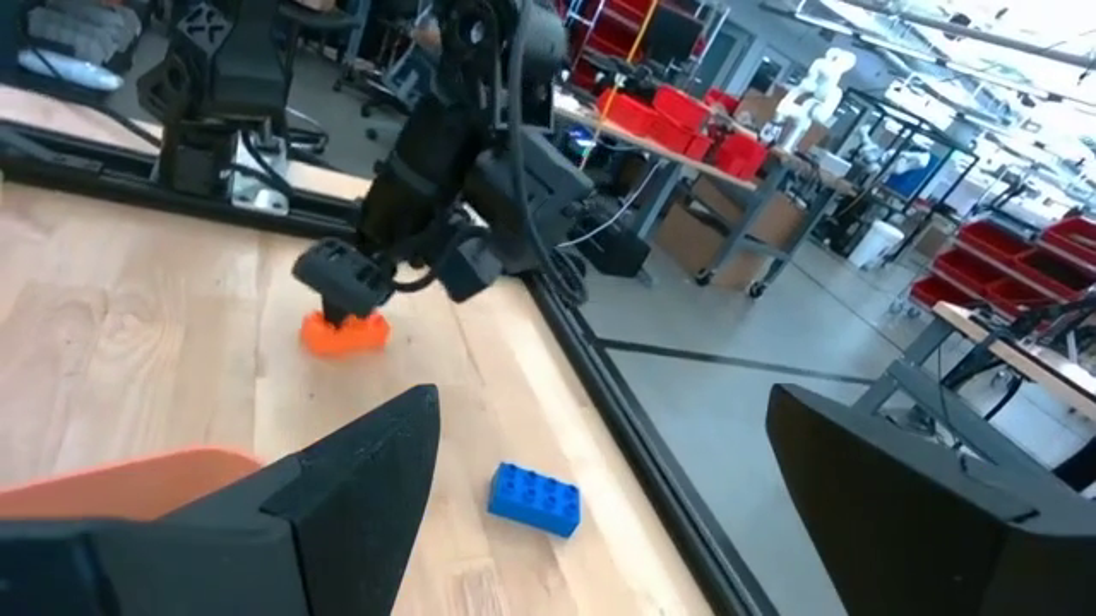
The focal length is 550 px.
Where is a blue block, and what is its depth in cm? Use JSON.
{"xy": [535, 498], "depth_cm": 38.1}
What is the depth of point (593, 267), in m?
3.133
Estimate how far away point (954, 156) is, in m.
4.701
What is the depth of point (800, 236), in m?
3.709
